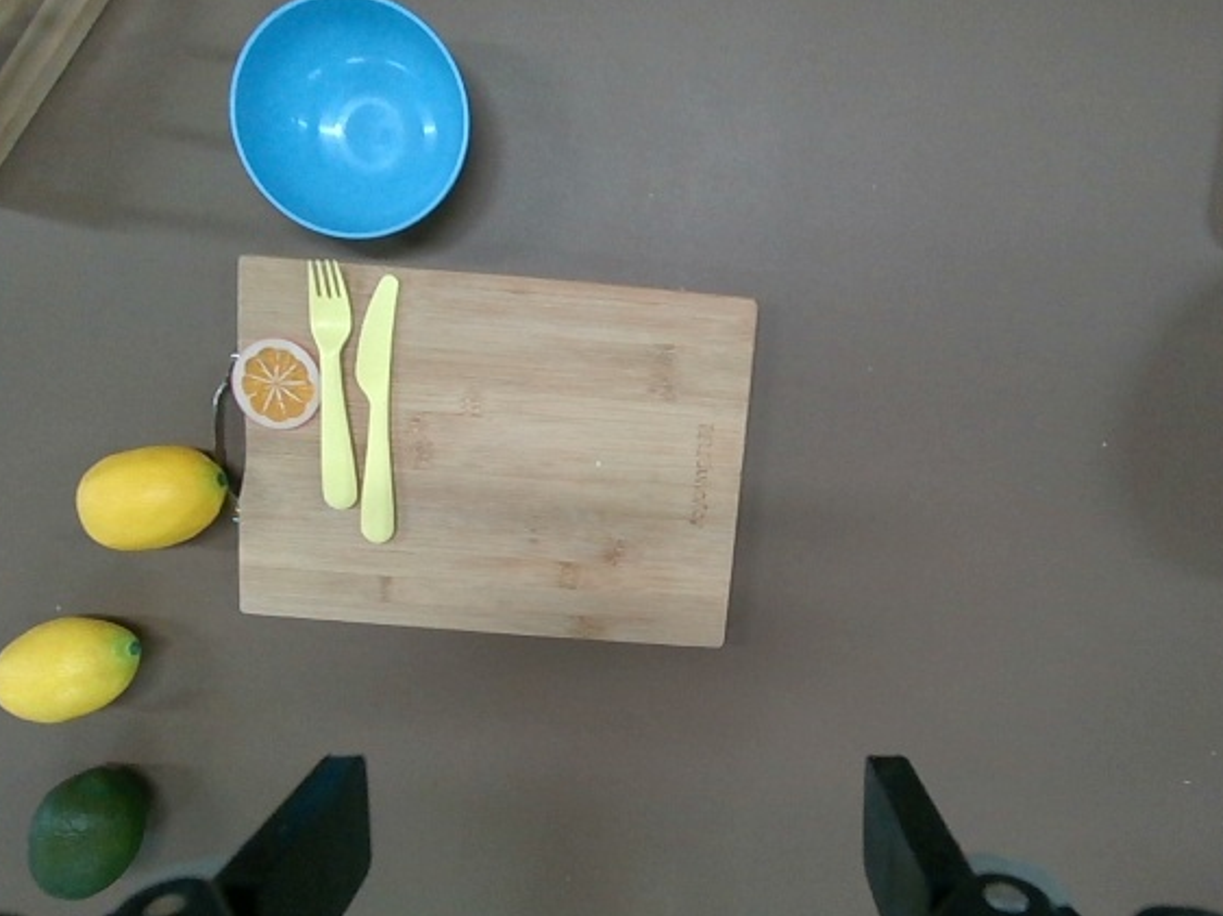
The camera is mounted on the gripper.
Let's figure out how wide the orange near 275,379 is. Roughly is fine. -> 55 millimetres
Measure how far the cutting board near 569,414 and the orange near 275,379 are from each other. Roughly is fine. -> 188 millimetres
